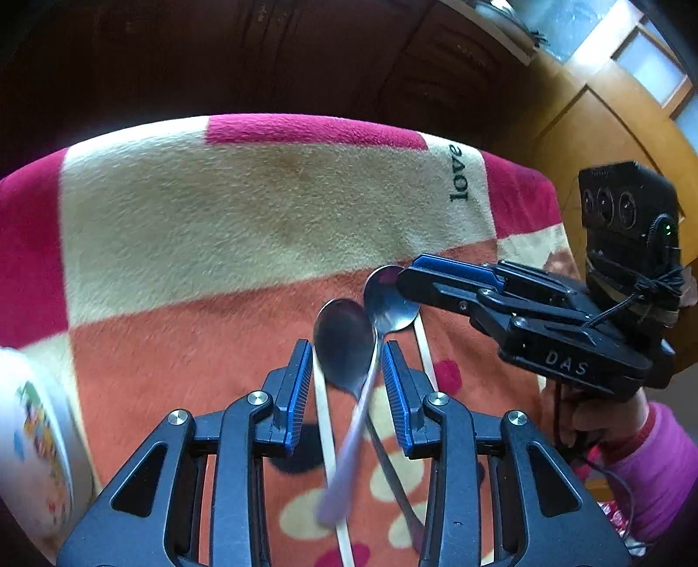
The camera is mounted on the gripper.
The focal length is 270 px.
**What's the camera's distance to the surface at <215, 416>? Report lengths in cm. Round it.**
about 7 centimeters

**If I'm looking through this camera, how far away is the surface at <287, 309>? Report lengths in cm. Round it.**
about 15 centimeters

**Which sits further from the lens, the surface at <528, 380> or the surface at <504, 346>?**
the surface at <528, 380>

**How much more distant than the surface at <177, 238> is the surface at <492, 411>? Report lengths in cm. Round it.**
about 5 centimeters

**Measure the straight-line distance from the surface at <287, 309> to the surface at <215, 416>. Report lengths in cm. Round it.**
about 8 centimeters

**In this picture, how far from the camera is the surface at <248, 184>? Report lengths in cm. Round it.**
about 13 centimeters

**How far do you reckon the surface at <492, 411> is from the surface at <528, 380>? Report lengths in cm. Round it.**
about 6 centimeters

**How far off is the surface at <177, 238> from the surface at <504, 346>? Report lengths in cm. Round it.**
about 16 centimeters

